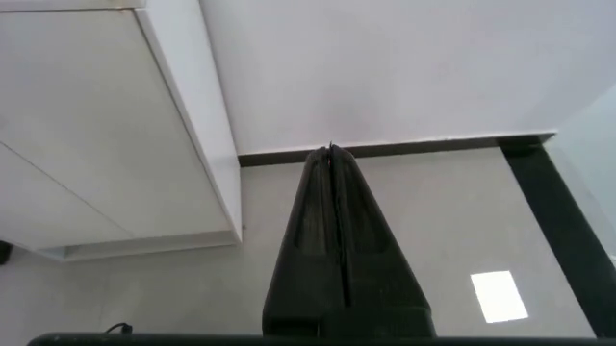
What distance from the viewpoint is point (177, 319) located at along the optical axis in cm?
85.9

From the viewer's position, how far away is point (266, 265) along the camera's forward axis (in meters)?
0.928

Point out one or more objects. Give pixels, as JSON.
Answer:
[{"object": "floor", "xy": [462, 221]}]

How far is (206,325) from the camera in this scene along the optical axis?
0.865m
